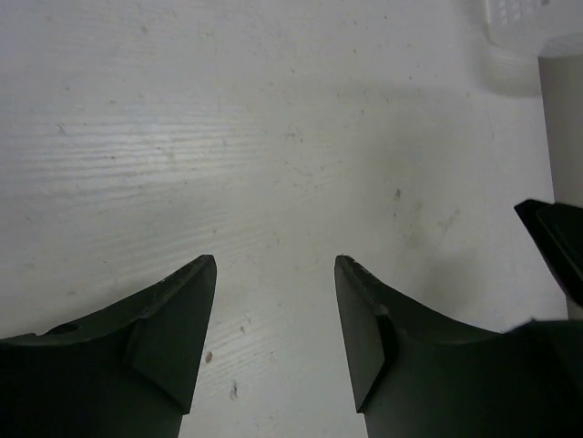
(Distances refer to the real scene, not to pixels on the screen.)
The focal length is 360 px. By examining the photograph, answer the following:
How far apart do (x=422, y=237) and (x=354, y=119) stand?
127 millimetres

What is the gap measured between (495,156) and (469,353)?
1.462ft

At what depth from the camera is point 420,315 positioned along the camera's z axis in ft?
0.272

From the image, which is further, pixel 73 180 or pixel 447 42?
pixel 447 42

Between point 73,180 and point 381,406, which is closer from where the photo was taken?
point 381,406

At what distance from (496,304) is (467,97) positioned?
235 mm

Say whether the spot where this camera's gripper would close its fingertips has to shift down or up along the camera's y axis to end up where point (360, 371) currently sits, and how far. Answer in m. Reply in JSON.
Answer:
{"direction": "down", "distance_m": 0.027}

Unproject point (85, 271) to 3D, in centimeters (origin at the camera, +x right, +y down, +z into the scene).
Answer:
(-9.2, 2.2, 16.3)

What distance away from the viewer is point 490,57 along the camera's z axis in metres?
0.417

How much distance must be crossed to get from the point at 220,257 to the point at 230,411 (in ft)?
0.293

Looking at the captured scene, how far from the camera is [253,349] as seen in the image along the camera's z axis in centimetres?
21.4

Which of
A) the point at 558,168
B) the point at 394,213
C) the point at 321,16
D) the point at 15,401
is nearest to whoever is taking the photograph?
the point at 15,401

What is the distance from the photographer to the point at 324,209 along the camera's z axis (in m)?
0.253

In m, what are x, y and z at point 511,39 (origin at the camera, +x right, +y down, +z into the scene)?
(0.260, -0.211, 0.403)

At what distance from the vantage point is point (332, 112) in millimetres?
260

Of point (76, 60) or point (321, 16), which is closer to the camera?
point (76, 60)

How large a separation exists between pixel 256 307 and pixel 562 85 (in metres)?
0.598

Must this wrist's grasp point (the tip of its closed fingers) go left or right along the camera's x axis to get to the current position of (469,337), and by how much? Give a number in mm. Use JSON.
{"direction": "right", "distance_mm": 38}

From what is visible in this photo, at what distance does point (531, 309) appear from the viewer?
0.465 m

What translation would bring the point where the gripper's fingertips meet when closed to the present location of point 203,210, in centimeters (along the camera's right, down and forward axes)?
(-4.0, -2.4, 4.9)

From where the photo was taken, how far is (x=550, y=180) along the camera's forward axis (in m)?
0.522

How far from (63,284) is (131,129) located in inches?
3.15

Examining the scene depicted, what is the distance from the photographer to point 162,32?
187 millimetres

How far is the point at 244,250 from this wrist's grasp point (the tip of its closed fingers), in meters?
0.066

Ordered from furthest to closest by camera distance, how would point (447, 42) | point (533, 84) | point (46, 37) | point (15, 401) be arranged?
point (533, 84), point (447, 42), point (46, 37), point (15, 401)

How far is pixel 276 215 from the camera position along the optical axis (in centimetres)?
22.8

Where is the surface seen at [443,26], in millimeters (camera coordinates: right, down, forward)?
(160, -199, 355)
